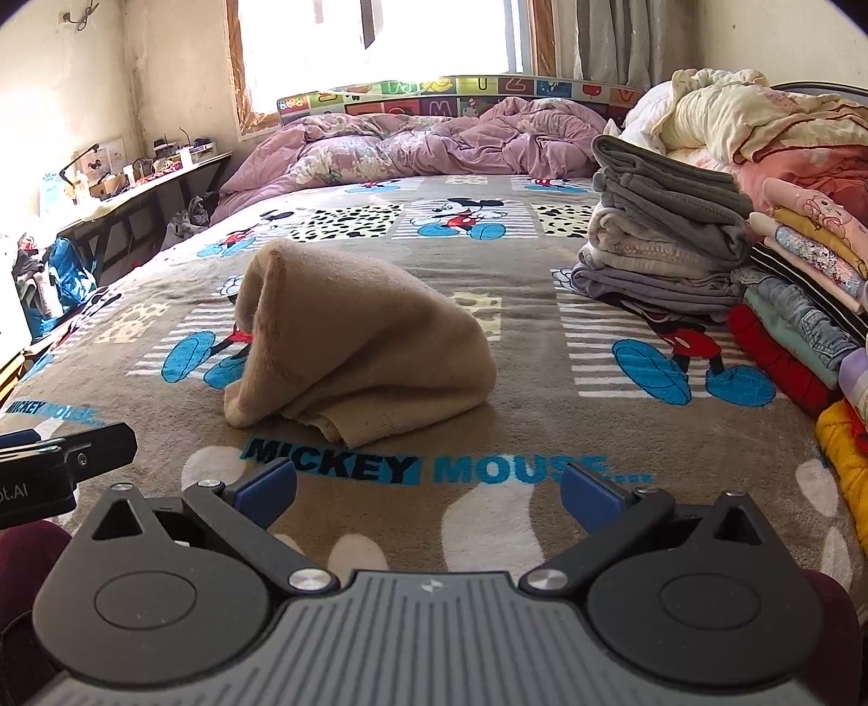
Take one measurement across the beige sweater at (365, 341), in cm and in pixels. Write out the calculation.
Real span ≈ 16.1 cm
Opposite edges: (347, 446), (379, 261)
Apparent span = sqrt((379 - 347)^2 + (446 - 261)^2) = 188 px
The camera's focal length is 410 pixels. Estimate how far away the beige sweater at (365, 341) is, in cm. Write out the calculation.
Depth = focal length * real span / apparent span = 410 * 16.1 / 188 = 35.1 cm
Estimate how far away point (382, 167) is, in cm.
134.9
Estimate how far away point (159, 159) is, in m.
1.480
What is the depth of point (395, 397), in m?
0.360
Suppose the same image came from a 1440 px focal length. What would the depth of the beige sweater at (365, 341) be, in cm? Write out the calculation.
Depth = focal length * real span / apparent span = 1440 * 16.1 / 188 = 123.3 cm
